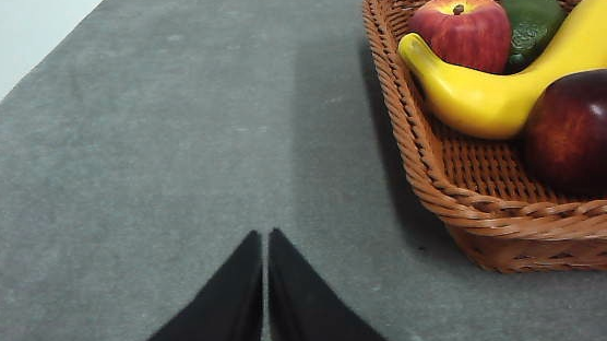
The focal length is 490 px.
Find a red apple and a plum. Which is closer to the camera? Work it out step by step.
Red apple: pixel (459, 31), depth ≈ 32.4 cm
Plum: pixel (570, 131), depth ≈ 25.2 cm
Comparison: 25.2 < 32.4
Closer to the camera: plum
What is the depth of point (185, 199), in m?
0.314
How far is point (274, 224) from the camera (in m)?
0.289
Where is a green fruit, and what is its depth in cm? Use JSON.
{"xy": [531, 22], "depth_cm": 36.1}
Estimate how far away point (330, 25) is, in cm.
53.3
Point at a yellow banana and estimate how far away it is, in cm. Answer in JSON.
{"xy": [503, 86], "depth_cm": 29.6}
